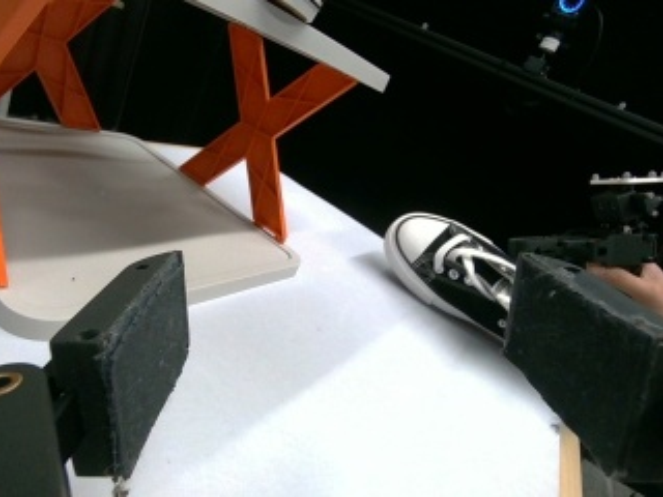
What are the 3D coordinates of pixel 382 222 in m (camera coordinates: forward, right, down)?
(1.471, 0.162, -0.084)

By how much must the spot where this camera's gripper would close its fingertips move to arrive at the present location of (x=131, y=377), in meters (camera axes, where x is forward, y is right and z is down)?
(-0.043, -0.036, 0.014)

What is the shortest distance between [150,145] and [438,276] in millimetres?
357

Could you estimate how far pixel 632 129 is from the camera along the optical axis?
3.608 ft

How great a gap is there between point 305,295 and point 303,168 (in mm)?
1248

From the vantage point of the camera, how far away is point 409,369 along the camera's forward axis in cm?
33.2

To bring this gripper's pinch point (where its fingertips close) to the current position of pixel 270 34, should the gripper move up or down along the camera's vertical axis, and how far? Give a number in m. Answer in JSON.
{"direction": "up", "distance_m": 0.108}

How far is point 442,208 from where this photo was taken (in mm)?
1384

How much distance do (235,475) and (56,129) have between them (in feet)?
1.230

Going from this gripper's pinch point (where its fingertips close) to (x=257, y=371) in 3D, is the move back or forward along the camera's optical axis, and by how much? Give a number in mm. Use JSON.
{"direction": "forward", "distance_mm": 138}

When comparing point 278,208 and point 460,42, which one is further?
point 460,42

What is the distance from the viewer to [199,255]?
320mm

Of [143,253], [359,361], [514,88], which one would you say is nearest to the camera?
[143,253]

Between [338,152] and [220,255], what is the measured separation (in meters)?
1.218

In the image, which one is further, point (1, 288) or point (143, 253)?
point (143, 253)

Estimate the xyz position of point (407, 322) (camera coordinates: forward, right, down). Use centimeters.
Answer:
(41.0, 6.8, 6.6)

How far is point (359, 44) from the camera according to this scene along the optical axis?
1.420 metres

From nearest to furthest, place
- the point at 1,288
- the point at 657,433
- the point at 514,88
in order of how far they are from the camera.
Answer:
the point at 657,433 → the point at 1,288 → the point at 514,88

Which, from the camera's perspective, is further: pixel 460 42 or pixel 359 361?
pixel 460 42

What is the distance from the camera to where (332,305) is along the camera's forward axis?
1.213 ft

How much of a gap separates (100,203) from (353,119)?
1233 millimetres

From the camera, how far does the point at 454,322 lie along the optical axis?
46.1cm

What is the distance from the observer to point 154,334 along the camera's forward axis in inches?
3.09

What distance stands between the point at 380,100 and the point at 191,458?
1.372 meters

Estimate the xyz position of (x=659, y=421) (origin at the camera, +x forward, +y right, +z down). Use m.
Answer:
(0.069, 0.048, 0.026)

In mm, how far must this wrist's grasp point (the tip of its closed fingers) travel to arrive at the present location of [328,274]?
313

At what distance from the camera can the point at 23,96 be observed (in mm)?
2050
